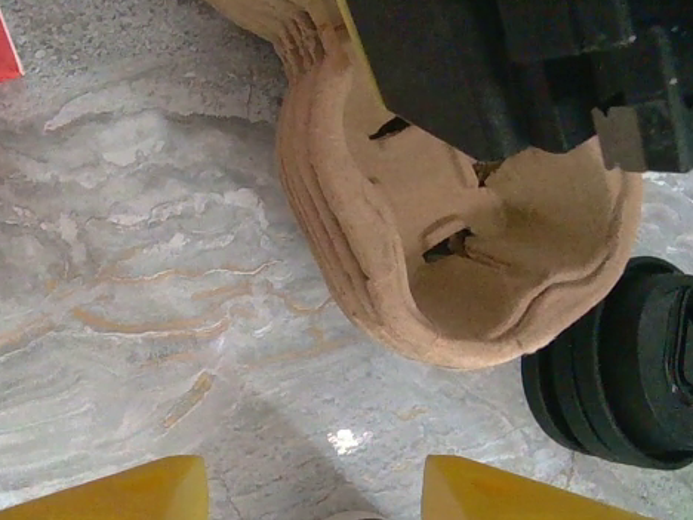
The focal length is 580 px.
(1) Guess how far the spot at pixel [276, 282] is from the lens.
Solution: 215 mm
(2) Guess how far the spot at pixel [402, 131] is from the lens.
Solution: 205 mm
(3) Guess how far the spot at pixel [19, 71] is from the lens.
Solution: 176 mm
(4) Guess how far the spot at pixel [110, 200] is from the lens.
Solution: 191 mm
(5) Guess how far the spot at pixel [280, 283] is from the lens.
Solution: 216 mm
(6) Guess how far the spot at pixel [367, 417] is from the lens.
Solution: 231 mm
